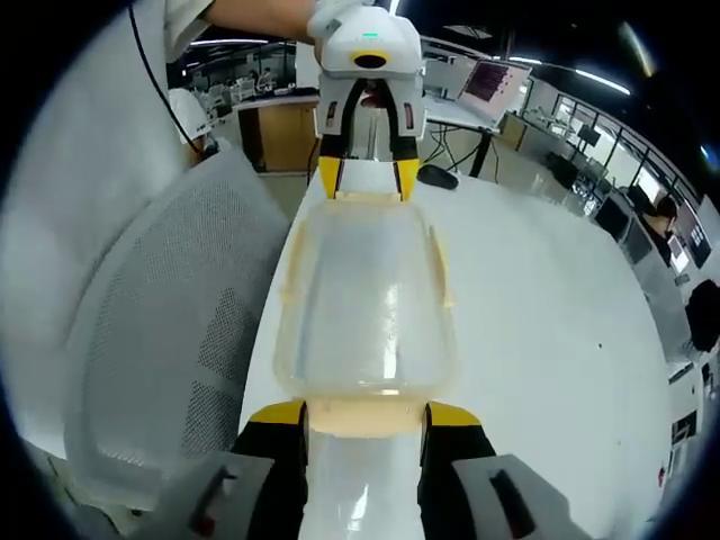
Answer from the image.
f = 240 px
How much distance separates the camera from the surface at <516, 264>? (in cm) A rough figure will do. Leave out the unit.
37
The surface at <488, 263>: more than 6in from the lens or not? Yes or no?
Yes.
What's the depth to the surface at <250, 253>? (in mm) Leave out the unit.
295
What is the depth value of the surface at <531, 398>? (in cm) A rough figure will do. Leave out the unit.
23
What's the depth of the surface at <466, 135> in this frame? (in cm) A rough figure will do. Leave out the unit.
310
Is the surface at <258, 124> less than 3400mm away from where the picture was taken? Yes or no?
Yes.
